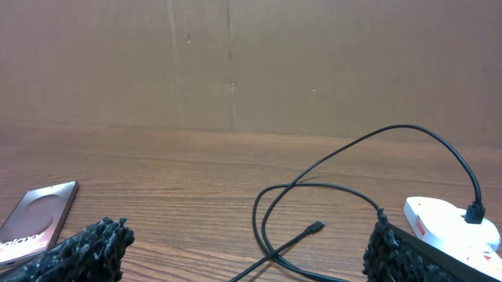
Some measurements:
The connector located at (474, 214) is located 0.29 meters from the end effector's fingertips.
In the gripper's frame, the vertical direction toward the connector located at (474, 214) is down.
